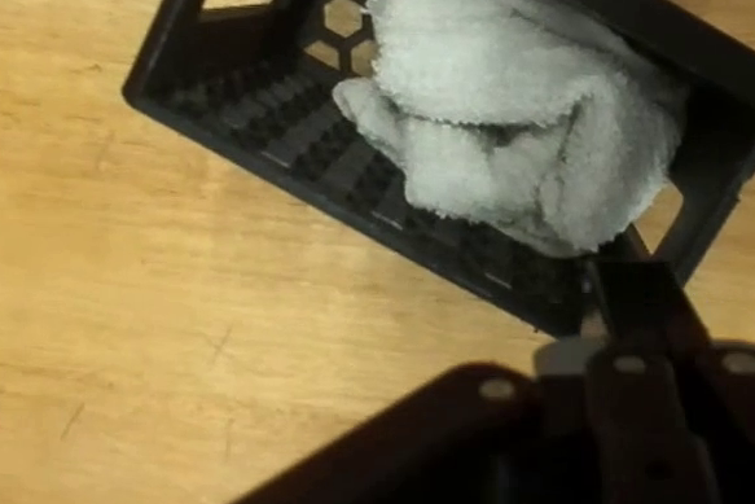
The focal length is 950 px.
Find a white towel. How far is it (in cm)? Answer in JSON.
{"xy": [509, 73], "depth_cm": 23.7}
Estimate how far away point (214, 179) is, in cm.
35.5
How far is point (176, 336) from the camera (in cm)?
36.8
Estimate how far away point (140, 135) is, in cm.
35.2
